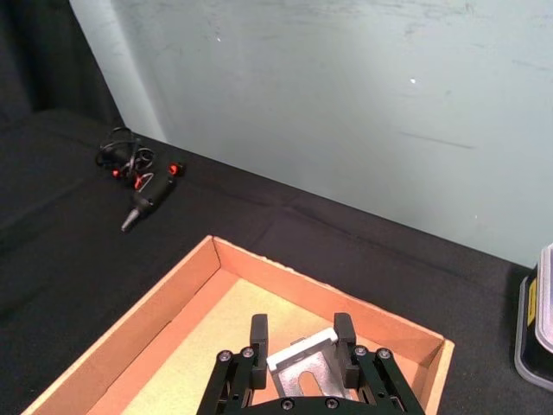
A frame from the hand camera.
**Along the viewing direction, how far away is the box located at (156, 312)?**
26 cm

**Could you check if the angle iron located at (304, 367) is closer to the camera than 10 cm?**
no

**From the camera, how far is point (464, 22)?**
44 cm

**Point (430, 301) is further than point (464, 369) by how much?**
4 cm

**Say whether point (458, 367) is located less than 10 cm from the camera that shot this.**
no

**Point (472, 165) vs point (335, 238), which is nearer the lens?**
point (335, 238)

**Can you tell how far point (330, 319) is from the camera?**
27 cm

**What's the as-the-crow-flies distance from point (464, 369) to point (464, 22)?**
43 cm

